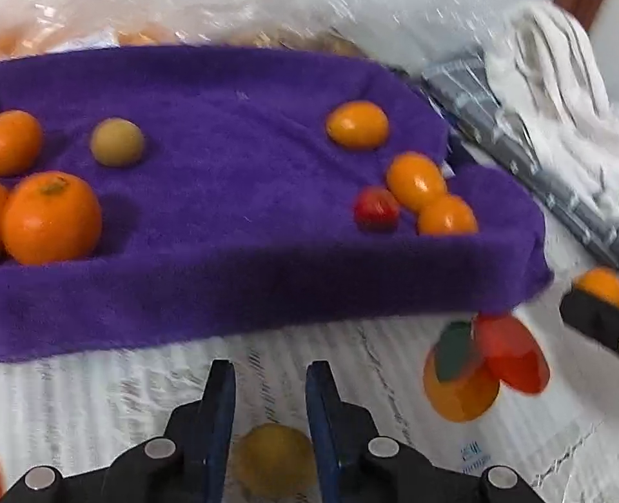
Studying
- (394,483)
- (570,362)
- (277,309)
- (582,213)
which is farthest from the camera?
(582,213)

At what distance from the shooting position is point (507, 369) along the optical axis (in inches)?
6.70

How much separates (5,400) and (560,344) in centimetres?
27.0

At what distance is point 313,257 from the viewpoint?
5.39 inches

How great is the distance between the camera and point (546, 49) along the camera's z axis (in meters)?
0.29

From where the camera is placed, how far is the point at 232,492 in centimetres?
10.9

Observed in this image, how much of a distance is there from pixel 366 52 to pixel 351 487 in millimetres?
381

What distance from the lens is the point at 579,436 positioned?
5.94 inches

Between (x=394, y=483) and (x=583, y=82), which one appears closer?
(x=394, y=483)

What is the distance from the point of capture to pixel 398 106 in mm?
282

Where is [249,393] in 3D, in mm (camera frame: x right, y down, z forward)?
(-21, 51, 134)

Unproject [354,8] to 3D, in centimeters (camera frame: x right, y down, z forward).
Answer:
(4.2, -20.0, 27.9)

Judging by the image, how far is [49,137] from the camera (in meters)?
0.20

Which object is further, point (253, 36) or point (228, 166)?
point (253, 36)

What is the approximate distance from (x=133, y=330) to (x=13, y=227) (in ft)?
0.20

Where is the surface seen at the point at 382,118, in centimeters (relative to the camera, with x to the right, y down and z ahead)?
(4.8, -8.6, 24.5)

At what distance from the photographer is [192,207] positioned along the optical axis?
0.605 ft

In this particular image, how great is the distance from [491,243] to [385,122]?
11.5 cm

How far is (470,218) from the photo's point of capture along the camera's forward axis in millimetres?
191

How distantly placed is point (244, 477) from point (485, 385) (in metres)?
0.12

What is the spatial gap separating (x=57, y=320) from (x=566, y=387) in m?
0.24

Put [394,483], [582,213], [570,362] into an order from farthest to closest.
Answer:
[582,213] > [570,362] > [394,483]
